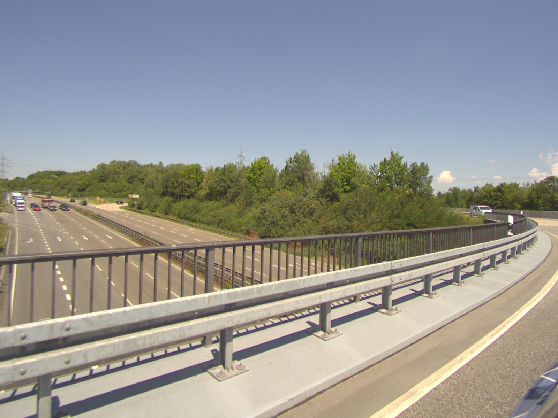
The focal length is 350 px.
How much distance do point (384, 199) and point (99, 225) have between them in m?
57.3

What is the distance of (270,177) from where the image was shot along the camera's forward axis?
77.1 metres

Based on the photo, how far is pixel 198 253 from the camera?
156 feet

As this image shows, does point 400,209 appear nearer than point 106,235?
Yes

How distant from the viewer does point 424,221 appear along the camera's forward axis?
4606cm

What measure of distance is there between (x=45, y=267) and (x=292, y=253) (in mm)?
30644

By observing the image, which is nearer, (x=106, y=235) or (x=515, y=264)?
(x=515, y=264)

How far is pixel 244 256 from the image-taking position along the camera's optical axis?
151 ft

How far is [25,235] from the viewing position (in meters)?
55.2

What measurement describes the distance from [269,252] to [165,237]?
20.8m

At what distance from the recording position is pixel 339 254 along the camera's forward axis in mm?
50214

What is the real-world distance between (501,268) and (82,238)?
59442mm

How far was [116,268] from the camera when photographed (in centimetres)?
3580

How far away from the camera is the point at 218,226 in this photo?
78.4 metres

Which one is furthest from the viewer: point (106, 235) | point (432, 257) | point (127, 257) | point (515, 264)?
point (106, 235)

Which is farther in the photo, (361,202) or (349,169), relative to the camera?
(349,169)

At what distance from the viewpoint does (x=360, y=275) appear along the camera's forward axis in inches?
1527

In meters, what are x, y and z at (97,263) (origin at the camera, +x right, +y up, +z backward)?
(-19.92, -5.79, -37.68)

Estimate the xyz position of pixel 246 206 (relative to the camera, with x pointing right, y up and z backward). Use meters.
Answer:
(-7.45, 0.54, -78.47)

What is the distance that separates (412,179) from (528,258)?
4547 centimetres

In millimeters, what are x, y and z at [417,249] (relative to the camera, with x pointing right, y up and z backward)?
(2519, -708, -6349)

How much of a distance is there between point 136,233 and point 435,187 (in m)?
48.9

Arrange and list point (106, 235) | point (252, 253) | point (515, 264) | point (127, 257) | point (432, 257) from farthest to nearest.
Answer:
1. point (106, 235)
2. point (252, 253)
3. point (127, 257)
4. point (515, 264)
5. point (432, 257)
